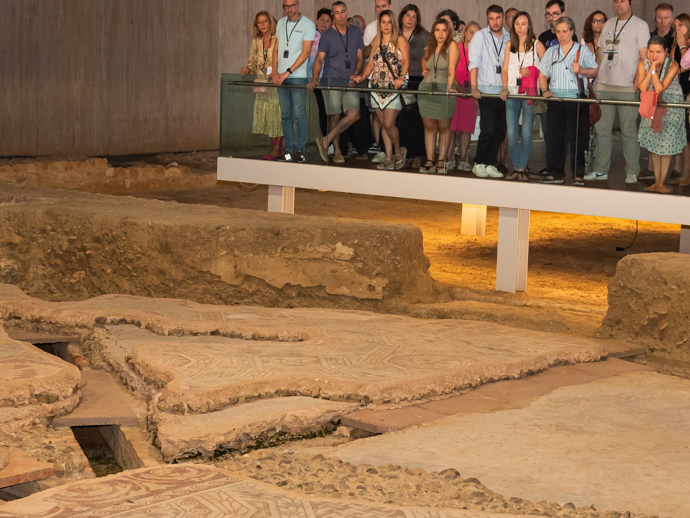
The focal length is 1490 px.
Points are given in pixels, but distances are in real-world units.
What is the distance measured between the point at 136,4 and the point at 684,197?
10.4 m

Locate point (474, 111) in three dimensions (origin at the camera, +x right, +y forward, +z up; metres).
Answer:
(1.05, 12.08, 1.20)

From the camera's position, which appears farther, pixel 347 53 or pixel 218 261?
pixel 347 53

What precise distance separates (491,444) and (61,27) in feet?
44.5

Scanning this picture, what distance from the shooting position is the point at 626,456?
615cm

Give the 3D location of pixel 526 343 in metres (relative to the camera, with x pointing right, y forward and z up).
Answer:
(0.99, 8.10, -0.46)

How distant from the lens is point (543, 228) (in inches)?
629

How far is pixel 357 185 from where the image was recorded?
42.3 feet

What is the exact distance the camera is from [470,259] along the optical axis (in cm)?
1376

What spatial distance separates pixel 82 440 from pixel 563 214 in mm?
9316

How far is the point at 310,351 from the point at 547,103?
4507 mm

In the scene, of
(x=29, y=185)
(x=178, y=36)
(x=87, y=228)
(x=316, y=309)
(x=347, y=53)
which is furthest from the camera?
(x=178, y=36)

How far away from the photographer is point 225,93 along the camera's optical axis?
1367 centimetres

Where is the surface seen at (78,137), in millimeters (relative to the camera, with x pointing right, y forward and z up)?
(-3429, 19105, 1567)

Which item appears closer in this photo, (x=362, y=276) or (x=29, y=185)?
(x=362, y=276)

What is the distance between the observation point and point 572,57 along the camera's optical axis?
11.5m

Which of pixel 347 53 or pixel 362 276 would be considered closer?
pixel 362 276

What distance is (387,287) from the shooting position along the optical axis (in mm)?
10274

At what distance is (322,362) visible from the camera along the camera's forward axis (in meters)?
7.47

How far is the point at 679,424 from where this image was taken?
664 cm

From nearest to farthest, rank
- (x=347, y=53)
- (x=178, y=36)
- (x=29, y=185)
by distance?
(x=347, y=53) → (x=29, y=185) → (x=178, y=36)

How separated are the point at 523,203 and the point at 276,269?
7.81 feet

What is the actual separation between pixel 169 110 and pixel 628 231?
283 inches
